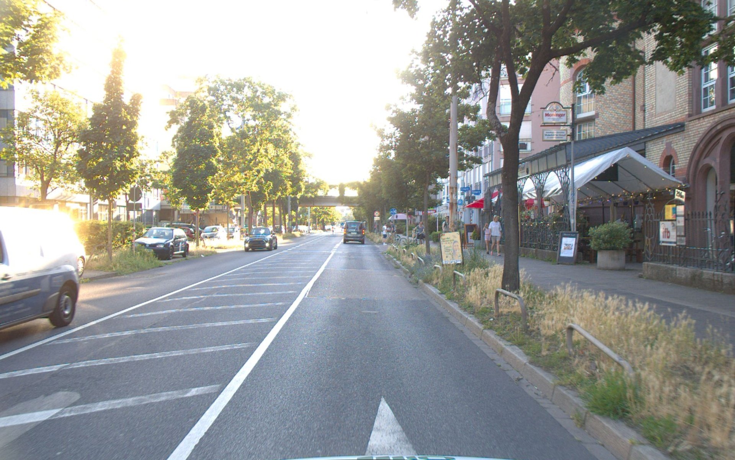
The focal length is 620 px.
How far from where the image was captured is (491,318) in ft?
31.2

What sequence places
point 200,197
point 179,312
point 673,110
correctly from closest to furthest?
point 179,312 → point 673,110 → point 200,197

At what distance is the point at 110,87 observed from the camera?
75.3 ft

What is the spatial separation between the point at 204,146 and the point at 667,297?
29.4 m

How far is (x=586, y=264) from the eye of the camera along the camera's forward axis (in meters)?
19.2

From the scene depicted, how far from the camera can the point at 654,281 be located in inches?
532

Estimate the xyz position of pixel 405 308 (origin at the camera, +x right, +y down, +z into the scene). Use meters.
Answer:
(0.63, 1.55, 12.19)

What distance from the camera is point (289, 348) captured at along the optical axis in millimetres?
7793

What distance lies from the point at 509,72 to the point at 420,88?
1429cm

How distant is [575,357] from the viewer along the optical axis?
249 inches

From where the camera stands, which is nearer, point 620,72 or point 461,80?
point 620,72

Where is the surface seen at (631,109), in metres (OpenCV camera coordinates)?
(11.83, -5.11, 28.37)

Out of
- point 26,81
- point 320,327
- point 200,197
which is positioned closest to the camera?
point 320,327

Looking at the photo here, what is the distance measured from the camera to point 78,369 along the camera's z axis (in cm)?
645

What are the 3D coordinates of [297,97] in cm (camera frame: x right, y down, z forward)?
(-646, -1035, 5241)

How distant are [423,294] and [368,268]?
894 centimetres

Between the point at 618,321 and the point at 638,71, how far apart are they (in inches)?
290

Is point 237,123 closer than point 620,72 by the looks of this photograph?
No

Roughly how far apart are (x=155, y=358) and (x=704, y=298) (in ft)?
28.9

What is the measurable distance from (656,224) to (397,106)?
11883 mm

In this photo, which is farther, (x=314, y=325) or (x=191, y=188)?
(x=191, y=188)

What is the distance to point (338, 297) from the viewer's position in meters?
13.8

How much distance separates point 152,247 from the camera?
92.4 feet
